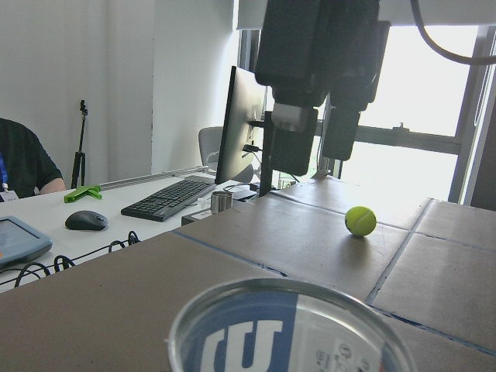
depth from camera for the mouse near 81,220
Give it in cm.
about 95.7 cm

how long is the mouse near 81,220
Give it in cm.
about 10.1 cm

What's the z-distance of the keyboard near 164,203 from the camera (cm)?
about 116.6 cm

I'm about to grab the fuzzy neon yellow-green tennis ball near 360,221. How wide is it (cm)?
about 6.4 cm

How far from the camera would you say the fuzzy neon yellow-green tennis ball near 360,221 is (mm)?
about 773 mm

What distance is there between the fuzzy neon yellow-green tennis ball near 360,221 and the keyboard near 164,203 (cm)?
about 64.5 cm

